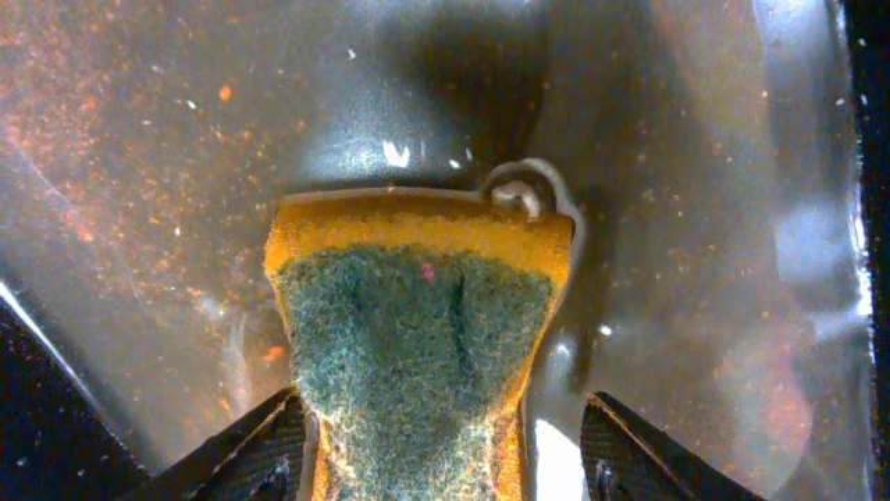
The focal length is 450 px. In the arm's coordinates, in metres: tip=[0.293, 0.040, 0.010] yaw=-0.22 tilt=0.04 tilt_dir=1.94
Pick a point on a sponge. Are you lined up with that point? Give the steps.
Sponge: at (419, 279)
Spot straight below the gripper: (440, 414)
Offset right in the picture ≈ -0.004 m
Offset up in the picture ≈ 0.033 m
Picture right, in the arm's axes = (cos(yaw), sin(yaw)) = (cos(-0.22), sin(-0.22)) = (0.976, -0.218)
Picture up, in the arm's axes = (-sin(yaw), cos(yaw)) = (0.218, 0.976)
Move = offset right · picture right + offset up · picture up = -0.004 · (0.976, -0.218) + 0.033 · (0.218, 0.976) = (0.003, 0.033) m
New position = tip + move = (0.293, 0.040) + (0.003, 0.033) = (0.296, 0.073) m
Distance to move = √(0.003² + 0.033²) = 0.033 m
Lined up (within 0.02 m)? 0.033 ≥ 0.02, so no
